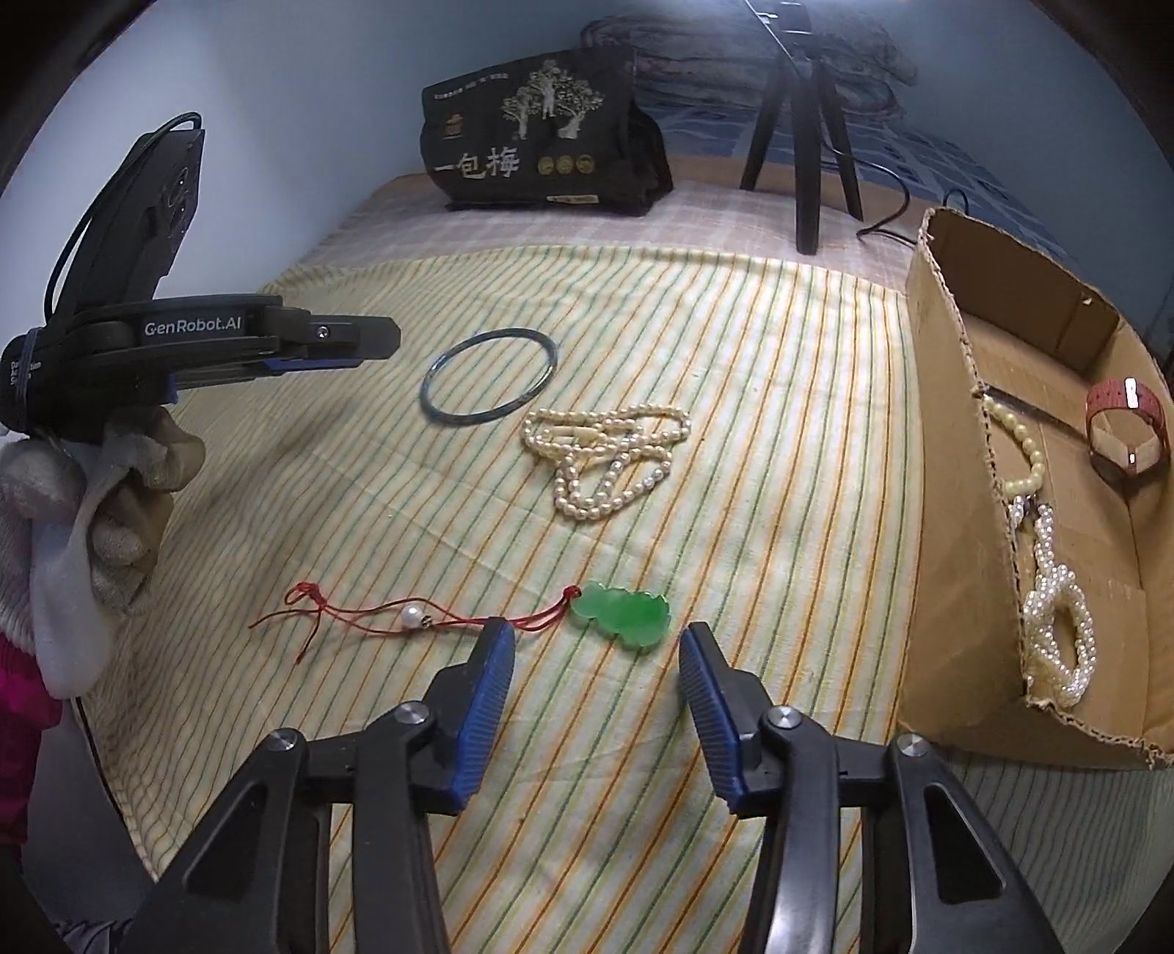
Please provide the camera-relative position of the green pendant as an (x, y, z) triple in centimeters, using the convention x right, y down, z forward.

(1.4, 3.3, 13.7)

